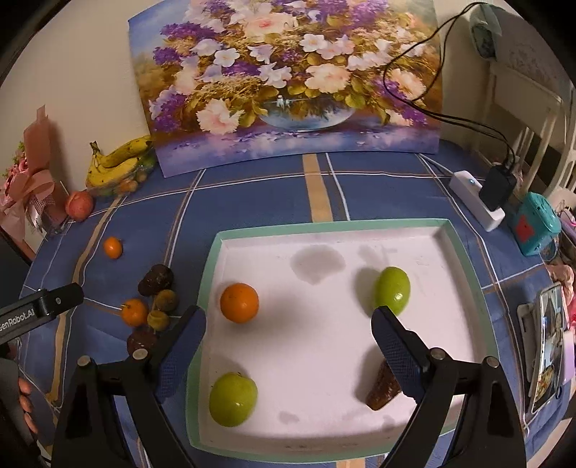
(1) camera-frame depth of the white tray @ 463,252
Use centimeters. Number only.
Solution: 19.5
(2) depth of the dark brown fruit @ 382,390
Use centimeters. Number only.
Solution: 13.6
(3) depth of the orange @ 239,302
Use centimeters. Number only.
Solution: 19.0
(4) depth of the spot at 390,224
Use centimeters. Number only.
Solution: 23.5
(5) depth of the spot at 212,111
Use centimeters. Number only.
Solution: 32.2
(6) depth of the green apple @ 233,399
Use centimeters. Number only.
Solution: 13.5
